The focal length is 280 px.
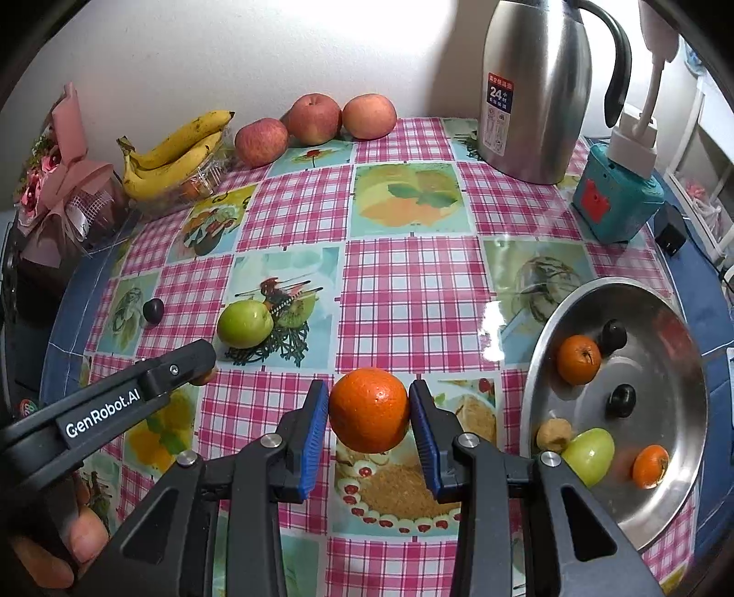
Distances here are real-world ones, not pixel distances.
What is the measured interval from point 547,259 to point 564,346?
0.09 m

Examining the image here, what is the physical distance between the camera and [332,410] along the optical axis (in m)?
0.12

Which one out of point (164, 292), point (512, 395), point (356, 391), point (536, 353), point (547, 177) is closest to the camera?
point (356, 391)

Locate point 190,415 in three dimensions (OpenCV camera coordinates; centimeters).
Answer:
(-15.8, 9.0, 20.6)

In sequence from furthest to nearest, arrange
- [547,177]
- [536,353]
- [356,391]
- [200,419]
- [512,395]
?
[547,177] > [200,419] > [512,395] > [536,353] > [356,391]

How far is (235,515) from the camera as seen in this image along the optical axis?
0.05 metres

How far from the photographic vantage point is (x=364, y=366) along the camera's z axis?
0.666 ft

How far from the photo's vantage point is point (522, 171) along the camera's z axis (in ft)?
0.83

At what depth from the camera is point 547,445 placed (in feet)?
0.47

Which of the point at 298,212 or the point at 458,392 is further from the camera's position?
the point at 298,212

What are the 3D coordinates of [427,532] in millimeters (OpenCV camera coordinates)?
(42, 146, 145)

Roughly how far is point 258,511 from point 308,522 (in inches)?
5.97

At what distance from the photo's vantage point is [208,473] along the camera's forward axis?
62 millimetres

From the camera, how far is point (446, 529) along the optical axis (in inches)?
5.69

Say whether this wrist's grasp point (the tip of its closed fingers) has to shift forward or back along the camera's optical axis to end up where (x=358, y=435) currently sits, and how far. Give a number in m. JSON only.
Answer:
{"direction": "back", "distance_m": 0.019}

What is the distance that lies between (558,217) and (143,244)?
21.85 inches

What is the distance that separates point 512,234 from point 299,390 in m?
0.23

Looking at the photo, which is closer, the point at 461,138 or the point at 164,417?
the point at 164,417

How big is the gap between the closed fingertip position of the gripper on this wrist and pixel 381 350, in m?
0.08

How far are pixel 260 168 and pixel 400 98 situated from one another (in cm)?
23.2

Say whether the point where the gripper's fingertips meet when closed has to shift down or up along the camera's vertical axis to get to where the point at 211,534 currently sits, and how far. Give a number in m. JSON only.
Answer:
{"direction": "down", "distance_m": 0.024}

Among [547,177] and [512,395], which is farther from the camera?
[547,177]

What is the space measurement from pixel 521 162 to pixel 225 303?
348mm

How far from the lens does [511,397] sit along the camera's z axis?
0.18 meters

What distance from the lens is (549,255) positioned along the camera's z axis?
217 mm

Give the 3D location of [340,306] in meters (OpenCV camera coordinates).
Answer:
(-0.020, -0.008, 0.226)

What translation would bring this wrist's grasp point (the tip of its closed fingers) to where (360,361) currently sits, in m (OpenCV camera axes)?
(-0.005, -0.003, 0.076)
